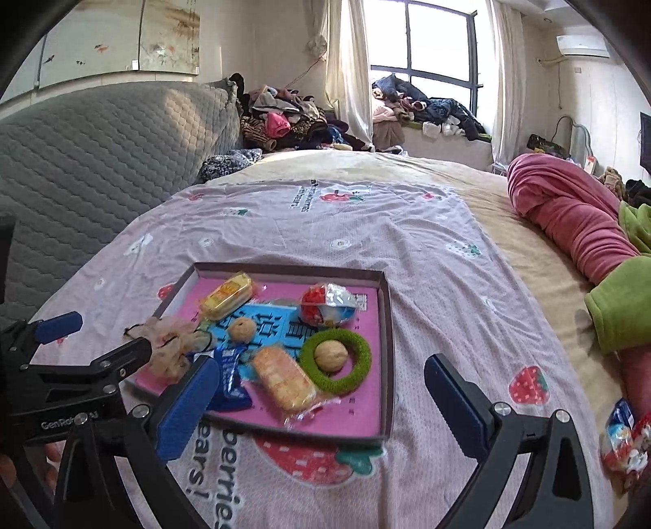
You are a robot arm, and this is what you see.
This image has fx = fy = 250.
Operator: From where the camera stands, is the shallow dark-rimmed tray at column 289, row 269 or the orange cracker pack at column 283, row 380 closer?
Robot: In the depth comparison of the shallow dark-rimmed tray at column 289, row 269 and the orange cracker pack at column 283, row 380, the closer one is the orange cracker pack.
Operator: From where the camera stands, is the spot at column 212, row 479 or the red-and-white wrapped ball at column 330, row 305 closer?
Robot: In the depth comparison of the spot at column 212, row 479 and the red-and-white wrapped ball at column 330, row 305, the closer one is the spot at column 212, row 479.
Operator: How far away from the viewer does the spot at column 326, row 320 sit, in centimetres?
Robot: The estimated depth of the spot at column 326, row 320 from the camera is 27.9 centimetres.
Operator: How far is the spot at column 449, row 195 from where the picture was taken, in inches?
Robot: The spot at column 449, row 195 sits 26.9 inches from the camera.
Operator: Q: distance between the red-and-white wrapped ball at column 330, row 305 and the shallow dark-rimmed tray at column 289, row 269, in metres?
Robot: The Euclidean distance from the red-and-white wrapped ball at column 330, row 305 to the shallow dark-rimmed tray at column 289, row 269 measures 0.116 metres.
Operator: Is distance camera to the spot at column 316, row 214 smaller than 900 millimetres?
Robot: Yes
